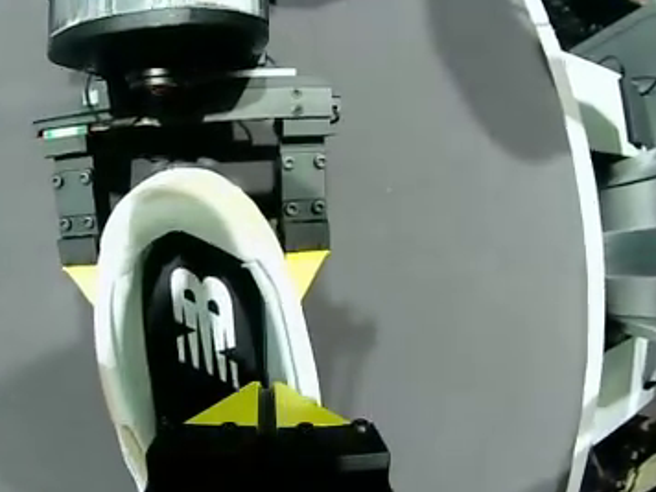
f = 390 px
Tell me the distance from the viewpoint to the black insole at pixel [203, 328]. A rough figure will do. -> Around 7 inches.
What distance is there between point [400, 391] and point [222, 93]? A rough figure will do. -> Around 8 inches.
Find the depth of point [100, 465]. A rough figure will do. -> Around 7 inches.
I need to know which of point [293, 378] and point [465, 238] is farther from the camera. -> Point [465, 238].
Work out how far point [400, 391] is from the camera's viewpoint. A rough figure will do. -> Around 10 inches.
